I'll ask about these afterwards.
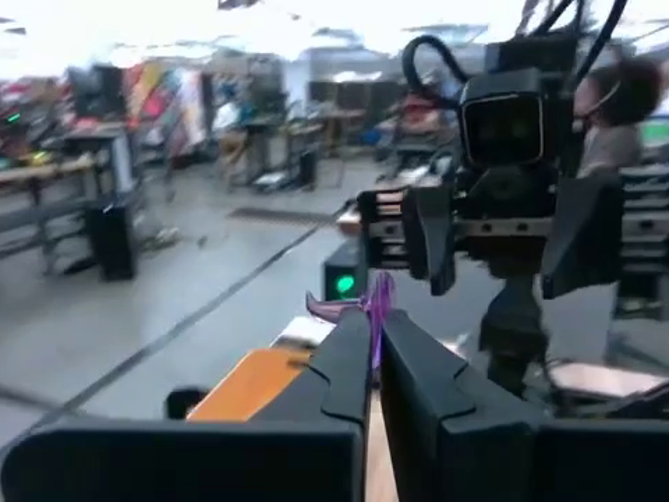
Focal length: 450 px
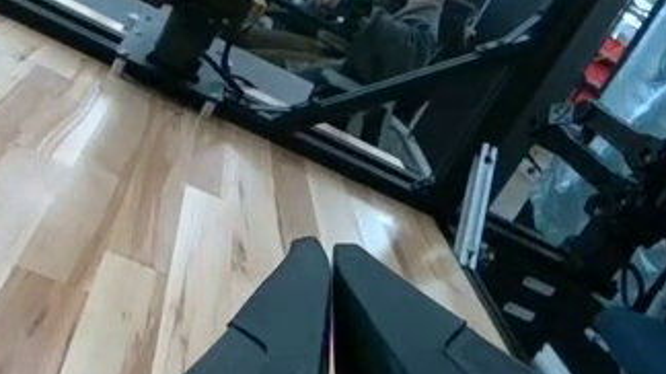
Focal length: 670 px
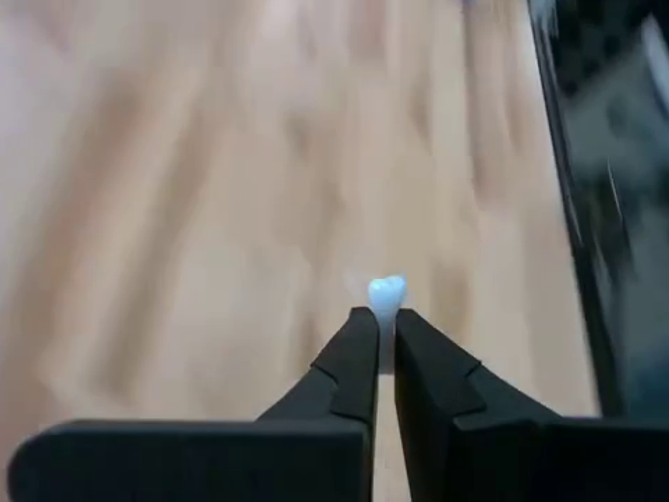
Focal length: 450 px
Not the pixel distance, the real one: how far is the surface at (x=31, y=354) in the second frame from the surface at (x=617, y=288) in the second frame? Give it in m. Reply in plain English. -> Somewhere around 0.79 m.
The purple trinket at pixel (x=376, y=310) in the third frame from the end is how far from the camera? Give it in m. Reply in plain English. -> About 0.10 m.
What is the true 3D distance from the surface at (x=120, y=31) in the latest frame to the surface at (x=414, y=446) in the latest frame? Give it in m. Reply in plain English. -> Best guess: 0.44 m.
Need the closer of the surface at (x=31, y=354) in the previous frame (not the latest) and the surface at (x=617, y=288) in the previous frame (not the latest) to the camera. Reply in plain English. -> The closer one is the surface at (x=31, y=354) in the previous frame (not the latest).
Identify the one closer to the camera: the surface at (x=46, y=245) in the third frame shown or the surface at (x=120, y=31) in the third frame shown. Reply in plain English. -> The surface at (x=46, y=245) in the third frame shown, it seems.
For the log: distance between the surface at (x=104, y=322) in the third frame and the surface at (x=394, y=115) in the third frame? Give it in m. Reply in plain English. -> It comes to 0.31 m.
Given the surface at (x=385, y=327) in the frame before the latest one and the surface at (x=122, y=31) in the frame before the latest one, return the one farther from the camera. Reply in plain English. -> The surface at (x=122, y=31) in the frame before the latest one, by depth.
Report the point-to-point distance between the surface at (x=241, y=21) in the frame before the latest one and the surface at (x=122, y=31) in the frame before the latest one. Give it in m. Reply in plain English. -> Approximately 0.17 m.
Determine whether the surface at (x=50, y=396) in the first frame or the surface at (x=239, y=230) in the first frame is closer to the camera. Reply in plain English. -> The surface at (x=50, y=396) in the first frame.
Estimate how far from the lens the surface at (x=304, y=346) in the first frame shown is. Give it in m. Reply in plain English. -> 0.80 m, roughly.
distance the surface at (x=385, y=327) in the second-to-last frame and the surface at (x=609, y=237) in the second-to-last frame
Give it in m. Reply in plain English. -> Roughly 0.88 m in a straight line.
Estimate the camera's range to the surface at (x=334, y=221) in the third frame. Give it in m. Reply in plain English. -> It's roughly 0.35 m from the lens.
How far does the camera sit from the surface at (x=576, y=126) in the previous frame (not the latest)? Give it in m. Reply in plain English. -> About 0.87 m from the camera.
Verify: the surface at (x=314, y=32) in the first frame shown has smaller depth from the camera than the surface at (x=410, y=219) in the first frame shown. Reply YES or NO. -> NO
